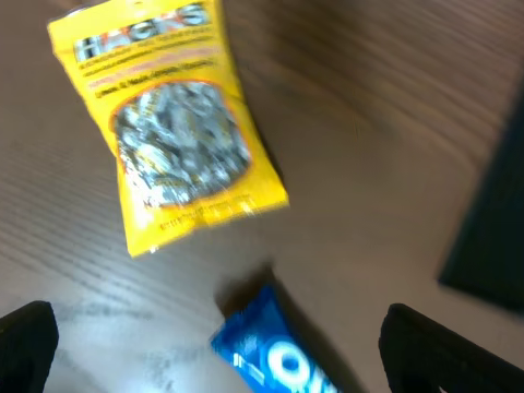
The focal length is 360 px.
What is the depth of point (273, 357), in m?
0.22
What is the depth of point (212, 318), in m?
0.25
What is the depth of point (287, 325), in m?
0.23
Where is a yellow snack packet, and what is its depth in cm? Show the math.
Pixel: (141, 50)
Opposite edges: (103, 134), (239, 87)
Apparent size = sqrt((239 - 103)^2 + (134 - 87)^2) = 144 px
Actual size: about 9.3 cm
Distance from the camera = focal length * actual size / apparent size = 360 * 9.3 / 144 = 23.3 cm
